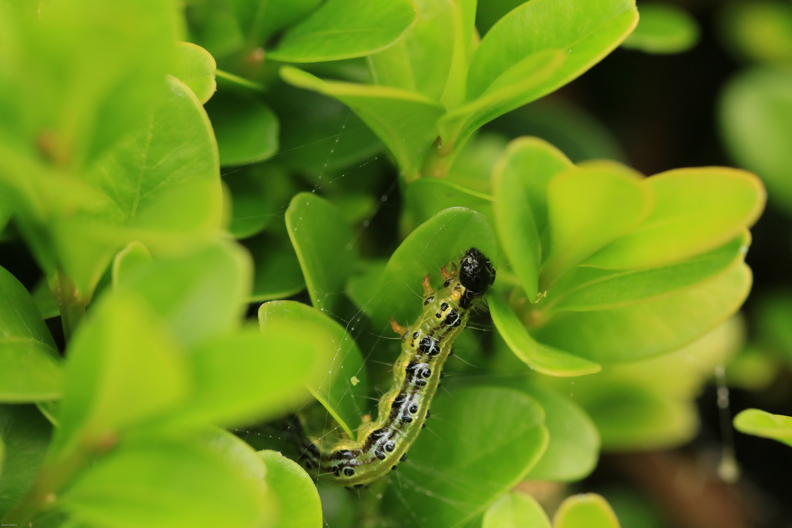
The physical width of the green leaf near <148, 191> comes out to 0.012 m.
